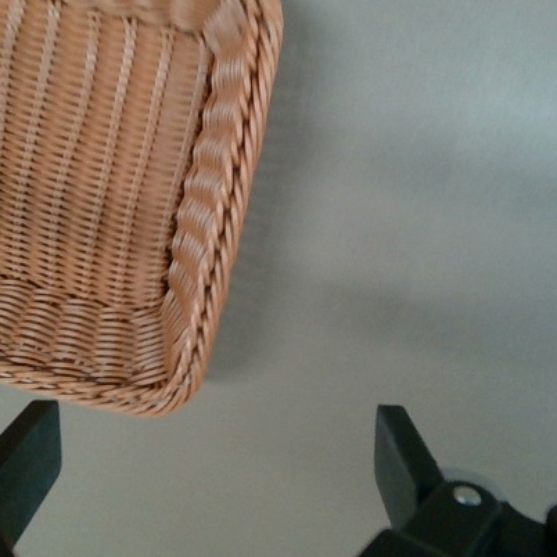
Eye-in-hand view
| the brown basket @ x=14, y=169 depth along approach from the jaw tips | 168 millimetres |
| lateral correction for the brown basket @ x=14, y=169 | 134 millimetres left |
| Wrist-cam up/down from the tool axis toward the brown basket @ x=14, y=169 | up |
